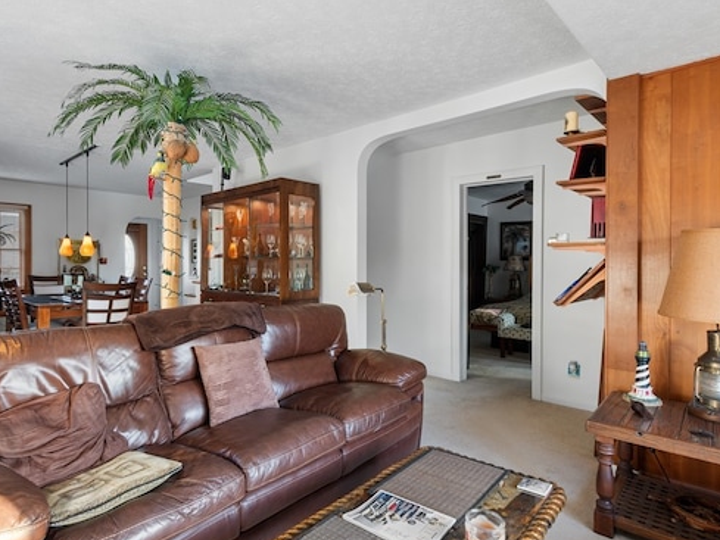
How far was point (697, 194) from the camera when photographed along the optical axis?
2303 mm

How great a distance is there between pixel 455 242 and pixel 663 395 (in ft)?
8.51

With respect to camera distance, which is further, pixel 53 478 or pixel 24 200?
pixel 24 200

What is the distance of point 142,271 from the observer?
863cm

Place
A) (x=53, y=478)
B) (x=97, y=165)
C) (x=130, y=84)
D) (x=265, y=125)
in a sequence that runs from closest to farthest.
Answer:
1. (x=53, y=478)
2. (x=130, y=84)
3. (x=265, y=125)
4. (x=97, y=165)

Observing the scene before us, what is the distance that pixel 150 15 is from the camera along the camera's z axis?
212cm

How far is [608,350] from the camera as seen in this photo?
99.8 inches

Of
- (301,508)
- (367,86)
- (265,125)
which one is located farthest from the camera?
(265,125)

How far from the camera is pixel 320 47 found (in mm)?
2538

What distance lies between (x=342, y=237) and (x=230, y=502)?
2.89m

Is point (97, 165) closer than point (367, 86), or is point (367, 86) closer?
point (367, 86)

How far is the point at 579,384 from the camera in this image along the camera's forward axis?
405 cm

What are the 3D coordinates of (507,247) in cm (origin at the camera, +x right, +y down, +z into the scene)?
(266, -41, 826)

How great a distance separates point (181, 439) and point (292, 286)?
92.4 inches

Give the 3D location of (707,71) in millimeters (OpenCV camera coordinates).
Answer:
(1670, -962, 2245)

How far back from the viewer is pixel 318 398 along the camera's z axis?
2488mm

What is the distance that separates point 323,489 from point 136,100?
7.79ft

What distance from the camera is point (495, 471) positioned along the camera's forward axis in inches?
72.6

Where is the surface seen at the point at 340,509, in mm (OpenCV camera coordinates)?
(-69, 806, 1495)

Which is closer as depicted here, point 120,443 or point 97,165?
point 120,443

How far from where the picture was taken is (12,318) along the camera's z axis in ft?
14.8

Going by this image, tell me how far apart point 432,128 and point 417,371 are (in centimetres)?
212

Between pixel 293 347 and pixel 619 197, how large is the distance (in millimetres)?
2050
